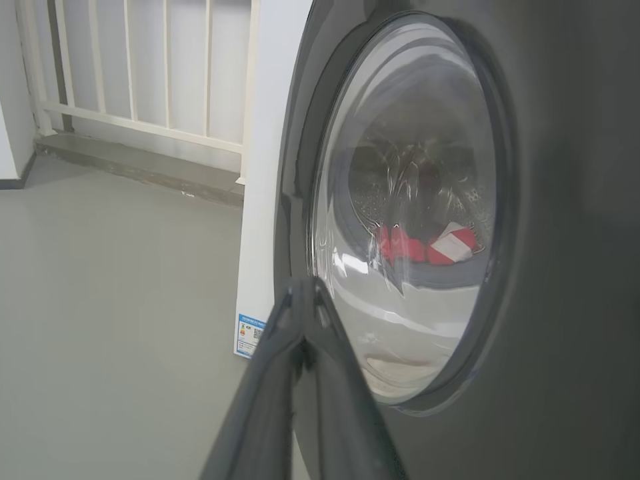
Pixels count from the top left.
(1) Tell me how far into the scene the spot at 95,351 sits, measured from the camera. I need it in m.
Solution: Approx. 0.668 m
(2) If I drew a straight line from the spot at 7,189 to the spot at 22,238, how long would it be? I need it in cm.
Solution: Approx. 47.6 cm
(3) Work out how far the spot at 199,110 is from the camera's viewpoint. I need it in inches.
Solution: Approx. 54.3 in
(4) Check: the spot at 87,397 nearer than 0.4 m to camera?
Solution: Nope
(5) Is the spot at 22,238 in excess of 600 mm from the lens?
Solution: Yep
